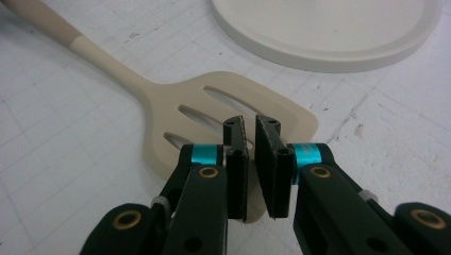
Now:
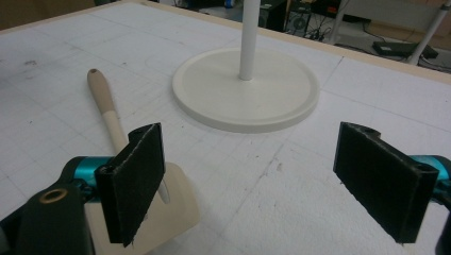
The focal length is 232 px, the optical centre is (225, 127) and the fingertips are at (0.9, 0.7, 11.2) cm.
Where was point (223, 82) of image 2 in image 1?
out of view
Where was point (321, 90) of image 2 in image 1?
[443, 14]
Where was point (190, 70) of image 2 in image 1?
out of view
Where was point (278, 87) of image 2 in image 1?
[369, 3]
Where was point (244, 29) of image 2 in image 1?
out of view
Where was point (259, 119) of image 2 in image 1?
[335, 52]
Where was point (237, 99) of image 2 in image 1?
[304, 18]
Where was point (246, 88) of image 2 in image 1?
[318, 2]
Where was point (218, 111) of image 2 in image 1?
[274, 34]
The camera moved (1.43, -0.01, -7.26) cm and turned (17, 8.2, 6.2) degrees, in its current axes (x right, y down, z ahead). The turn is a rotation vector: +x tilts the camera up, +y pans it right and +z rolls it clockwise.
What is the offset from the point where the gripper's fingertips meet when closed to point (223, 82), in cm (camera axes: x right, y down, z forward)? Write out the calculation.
Same point in image 1: out of view, so can't triangulate
Depth by eye: about 32.4 cm
Right of the camera = (x - centre x) * depth / focal length = (223 - 225) * 32.4 / 232 = -0.3 cm
Down from the camera = (y - centre y) * depth / focal length = (82 - 127) * 32.4 / 232 = -6.3 cm
Offset = (right, down, depth) - fingertips = (-0.3, -6.3, 32.4) - (0.9, 0.7, 11.2) = (-1.2, -7.0, 21.2) cm
Would the fingertips close on that exact spot? no
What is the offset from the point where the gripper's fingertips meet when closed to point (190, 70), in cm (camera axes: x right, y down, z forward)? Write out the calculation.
Same point in image 1: out of view, so can't triangulate
Depth by eye: about 34.6 cm
Right of the camera = (x - centre x) * depth / focal length = (190 - 225) * 34.6 / 232 = -5.2 cm
Down from the camera = (y - centre y) * depth / focal length = (70 - 127) * 34.6 / 232 = -8.5 cm
Offset = (right, down, depth) - fingertips = (-5.2, -8.5, 34.6) - (0.9, 0.7, 11.2) = (-6.1, -9.2, 23.4) cm
Would the fingertips close on that exact spot? no
